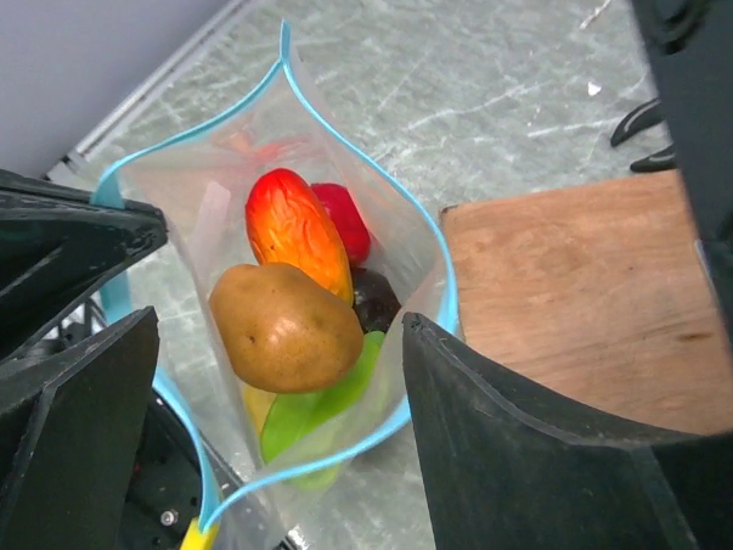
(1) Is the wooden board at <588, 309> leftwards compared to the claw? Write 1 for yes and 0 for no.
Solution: 0
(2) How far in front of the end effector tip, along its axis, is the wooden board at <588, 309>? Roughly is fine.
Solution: About 13 centimetres along the axis.
